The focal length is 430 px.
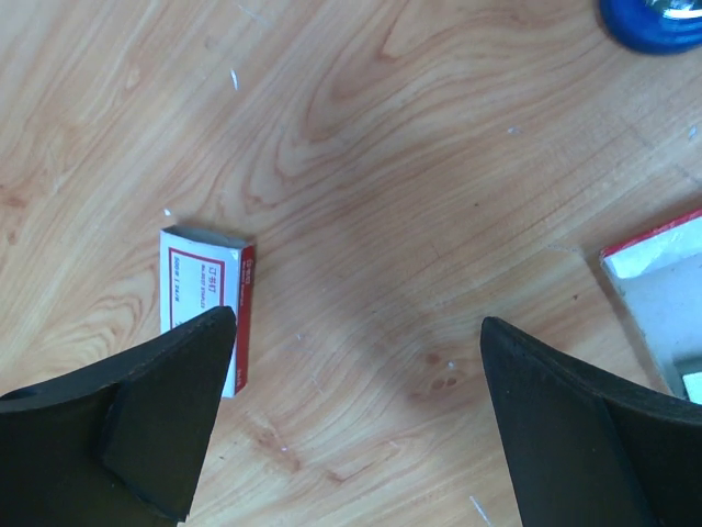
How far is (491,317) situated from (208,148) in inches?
4.95

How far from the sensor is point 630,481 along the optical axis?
0.066m

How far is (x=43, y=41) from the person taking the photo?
0.598ft

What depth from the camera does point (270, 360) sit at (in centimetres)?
18.9

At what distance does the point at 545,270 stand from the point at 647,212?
34 mm

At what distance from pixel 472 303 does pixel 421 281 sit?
0.064 feet

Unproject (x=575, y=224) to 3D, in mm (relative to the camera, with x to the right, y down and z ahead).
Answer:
(70, -14, 137)

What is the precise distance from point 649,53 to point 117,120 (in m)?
0.195

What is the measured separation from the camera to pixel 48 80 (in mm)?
187

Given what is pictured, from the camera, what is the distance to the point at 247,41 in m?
0.155

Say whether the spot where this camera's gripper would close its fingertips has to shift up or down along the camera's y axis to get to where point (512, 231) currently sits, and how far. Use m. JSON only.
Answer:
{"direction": "up", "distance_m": 0.031}

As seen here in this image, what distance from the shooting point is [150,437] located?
0.092 metres

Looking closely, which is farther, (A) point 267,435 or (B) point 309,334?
(A) point 267,435

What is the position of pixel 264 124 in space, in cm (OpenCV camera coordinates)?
(-3.5, -5.4, 16.1)

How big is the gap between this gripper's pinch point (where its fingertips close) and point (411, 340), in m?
0.029

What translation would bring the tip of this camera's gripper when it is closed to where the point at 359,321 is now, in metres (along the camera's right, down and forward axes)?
(0.001, 0.003, 0.021)

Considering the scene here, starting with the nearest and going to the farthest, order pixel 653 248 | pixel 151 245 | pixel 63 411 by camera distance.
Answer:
pixel 63 411, pixel 653 248, pixel 151 245

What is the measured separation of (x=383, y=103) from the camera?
0.478 ft

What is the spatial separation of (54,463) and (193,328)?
0.188 ft

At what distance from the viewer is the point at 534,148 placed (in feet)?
0.442

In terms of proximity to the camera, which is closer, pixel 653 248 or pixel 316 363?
pixel 653 248

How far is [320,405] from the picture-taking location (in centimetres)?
18.7

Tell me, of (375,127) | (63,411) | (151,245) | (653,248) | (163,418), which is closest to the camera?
(63,411)

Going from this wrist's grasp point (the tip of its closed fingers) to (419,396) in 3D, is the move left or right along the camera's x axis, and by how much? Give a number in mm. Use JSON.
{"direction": "right", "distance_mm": 25}

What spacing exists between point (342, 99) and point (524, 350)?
0.102 metres

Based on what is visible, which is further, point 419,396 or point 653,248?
point 419,396

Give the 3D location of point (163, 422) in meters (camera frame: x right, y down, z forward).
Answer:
(-0.044, 0.035, 0.097)
